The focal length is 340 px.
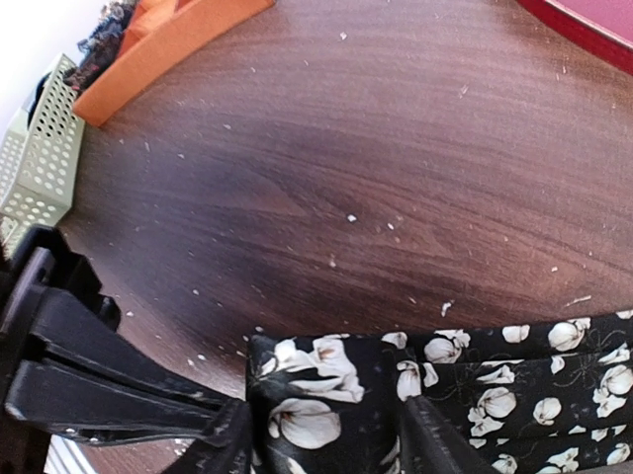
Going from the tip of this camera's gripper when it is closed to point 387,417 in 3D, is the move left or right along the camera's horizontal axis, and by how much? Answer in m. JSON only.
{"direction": "right", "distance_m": 0.017}

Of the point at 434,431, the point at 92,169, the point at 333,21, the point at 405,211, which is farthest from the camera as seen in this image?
the point at 92,169

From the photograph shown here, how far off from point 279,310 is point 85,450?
0.796 feet

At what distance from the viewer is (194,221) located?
0.727 ft

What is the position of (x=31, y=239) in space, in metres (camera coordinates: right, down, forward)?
(-0.114, 0.002, 0.098)

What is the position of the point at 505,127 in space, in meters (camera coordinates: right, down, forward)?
(0.100, -0.058, 0.157)

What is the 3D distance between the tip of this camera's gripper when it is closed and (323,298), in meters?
0.08

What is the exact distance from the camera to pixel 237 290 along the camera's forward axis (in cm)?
19.0

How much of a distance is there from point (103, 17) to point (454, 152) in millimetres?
516

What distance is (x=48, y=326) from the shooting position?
0.264 feet

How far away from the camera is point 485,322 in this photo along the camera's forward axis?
13.5 centimetres

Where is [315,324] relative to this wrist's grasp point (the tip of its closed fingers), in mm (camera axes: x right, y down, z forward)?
(-5, -10, 74)

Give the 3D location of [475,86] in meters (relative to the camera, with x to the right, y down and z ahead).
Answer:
(0.091, -0.088, 0.171)

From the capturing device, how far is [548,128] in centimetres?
14.7

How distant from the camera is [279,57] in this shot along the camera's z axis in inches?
9.64

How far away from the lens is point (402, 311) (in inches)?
5.95

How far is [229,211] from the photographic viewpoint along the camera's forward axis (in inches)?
8.30

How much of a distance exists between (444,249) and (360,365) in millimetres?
85

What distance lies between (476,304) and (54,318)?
16.6cm

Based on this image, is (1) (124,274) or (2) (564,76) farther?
(1) (124,274)

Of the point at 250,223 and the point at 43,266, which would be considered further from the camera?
the point at 250,223

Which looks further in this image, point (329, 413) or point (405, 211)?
point (405, 211)

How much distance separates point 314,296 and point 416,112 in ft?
0.39

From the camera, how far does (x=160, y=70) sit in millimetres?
311

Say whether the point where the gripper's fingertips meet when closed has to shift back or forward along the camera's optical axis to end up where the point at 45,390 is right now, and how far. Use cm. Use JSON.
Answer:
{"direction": "back", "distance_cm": 2.2}

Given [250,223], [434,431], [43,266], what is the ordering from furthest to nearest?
[250,223], [43,266], [434,431]

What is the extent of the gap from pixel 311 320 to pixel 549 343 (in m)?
0.12
